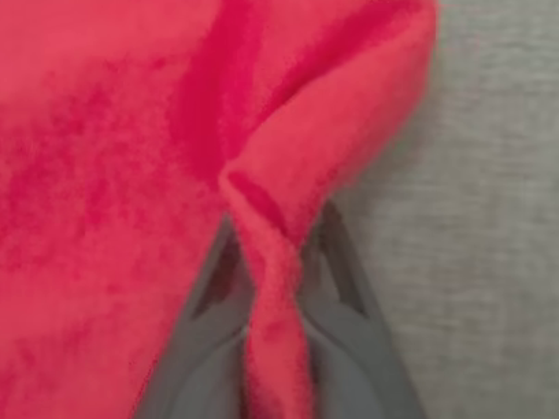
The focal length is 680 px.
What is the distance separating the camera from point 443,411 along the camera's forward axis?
0.10 meters

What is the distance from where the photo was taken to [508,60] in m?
0.13

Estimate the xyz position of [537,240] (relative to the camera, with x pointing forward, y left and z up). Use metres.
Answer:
(0.111, -0.043, -0.005)

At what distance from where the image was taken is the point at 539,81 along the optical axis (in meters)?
0.12

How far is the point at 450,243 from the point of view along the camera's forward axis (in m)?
0.11

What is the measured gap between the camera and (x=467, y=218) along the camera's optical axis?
11.5cm

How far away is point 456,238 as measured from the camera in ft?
0.37

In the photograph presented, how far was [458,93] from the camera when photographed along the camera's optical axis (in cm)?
12.8

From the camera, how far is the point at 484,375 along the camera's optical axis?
0.10 metres

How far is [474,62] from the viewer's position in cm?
13.1
